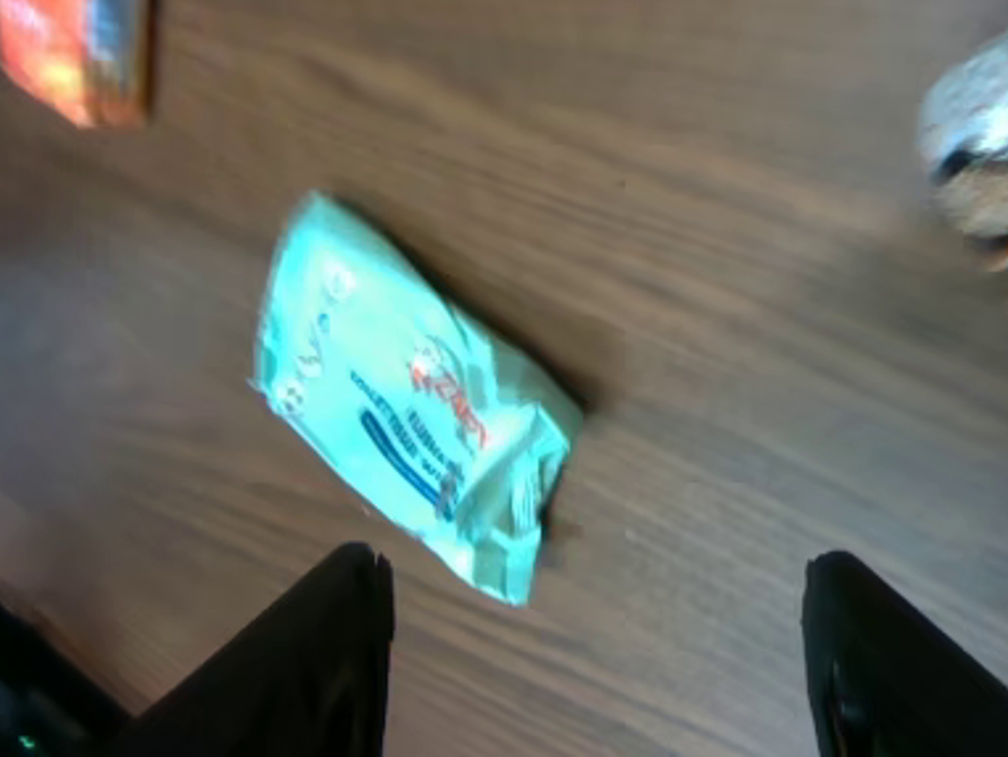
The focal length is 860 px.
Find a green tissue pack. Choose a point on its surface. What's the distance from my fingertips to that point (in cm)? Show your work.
Where the fingertips would meet: pixel (616, 592), depth ~ 9.5 cm
Green tissue pack: pixel (434, 415), depth ~ 24.4 cm
Forward = object depth - fingertip depth = 24.4 - 9.5 = 14.9 cm
Right of the fingertips ~ -5.2 cm
Down from the fingertips ~ 0.4 cm
Distance = sqrt(forward**2 + right**2 + down**2) = sqrt(14.9**2 + (-5.2)**2 + 0.4**2) = 15.8 cm
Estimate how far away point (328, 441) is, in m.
0.270
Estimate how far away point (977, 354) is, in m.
0.191
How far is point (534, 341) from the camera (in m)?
0.252
